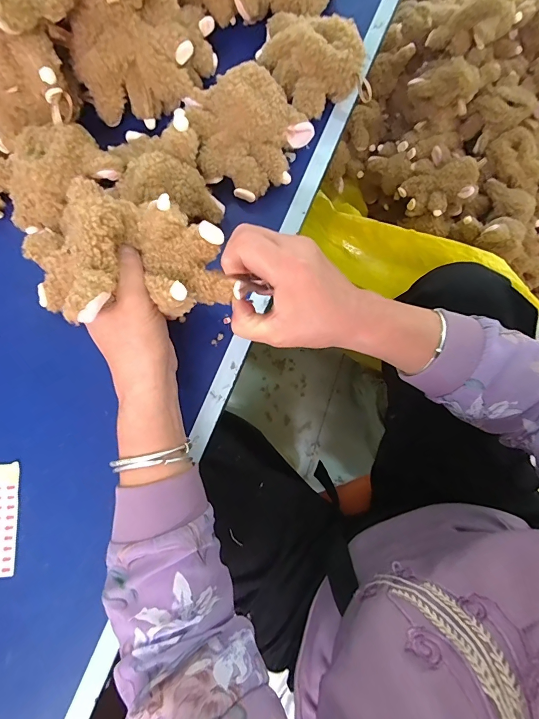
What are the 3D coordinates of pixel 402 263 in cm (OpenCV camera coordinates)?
(21.1, -15.2, 58.4)

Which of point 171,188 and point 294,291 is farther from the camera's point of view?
point 171,188

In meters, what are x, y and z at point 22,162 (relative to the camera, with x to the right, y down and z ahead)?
(-0.232, -0.184, 0.345)

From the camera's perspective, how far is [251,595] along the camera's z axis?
0.423m

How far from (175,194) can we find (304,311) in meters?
0.182

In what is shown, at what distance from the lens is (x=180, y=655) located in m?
0.264

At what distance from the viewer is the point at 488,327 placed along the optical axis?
0.332m

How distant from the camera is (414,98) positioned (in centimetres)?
67.0

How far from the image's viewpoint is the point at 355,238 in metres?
0.593

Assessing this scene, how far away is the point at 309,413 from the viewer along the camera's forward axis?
2.954ft

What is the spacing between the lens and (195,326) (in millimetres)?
378

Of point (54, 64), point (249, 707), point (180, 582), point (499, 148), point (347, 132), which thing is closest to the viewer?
point (249, 707)

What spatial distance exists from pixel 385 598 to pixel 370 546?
11.5cm

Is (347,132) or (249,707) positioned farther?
(347,132)

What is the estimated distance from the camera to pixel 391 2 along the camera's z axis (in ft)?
1.466

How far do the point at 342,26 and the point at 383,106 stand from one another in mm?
404

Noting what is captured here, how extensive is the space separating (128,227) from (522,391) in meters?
0.366

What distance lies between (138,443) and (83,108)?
36.9 cm

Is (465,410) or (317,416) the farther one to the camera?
(317,416)

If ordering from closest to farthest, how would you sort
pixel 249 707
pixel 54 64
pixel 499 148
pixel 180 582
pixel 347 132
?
pixel 249 707 < pixel 180 582 < pixel 54 64 < pixel 499 148 < pixel 347 132

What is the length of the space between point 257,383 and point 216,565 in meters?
0.602

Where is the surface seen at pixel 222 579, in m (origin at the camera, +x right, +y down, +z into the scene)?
(-0.041, 0.191, 0.319)

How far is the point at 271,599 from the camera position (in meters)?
0.427
